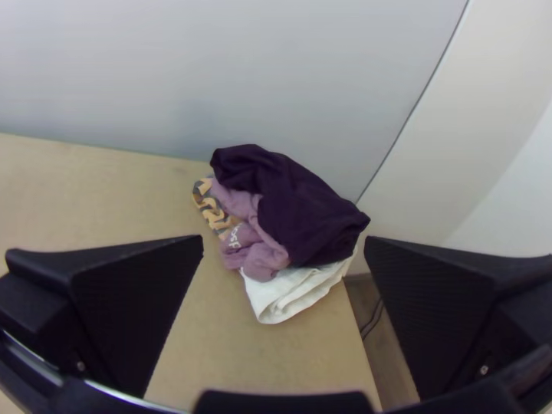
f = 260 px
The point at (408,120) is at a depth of 69 cm.
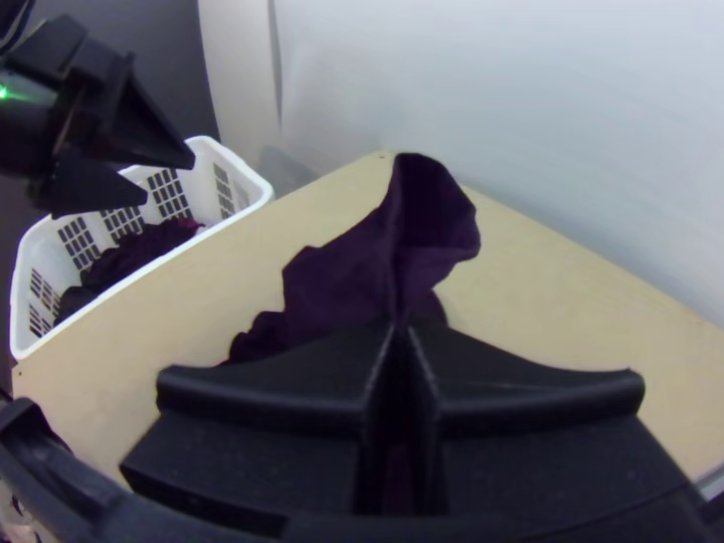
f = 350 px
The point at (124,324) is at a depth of 35 cm.
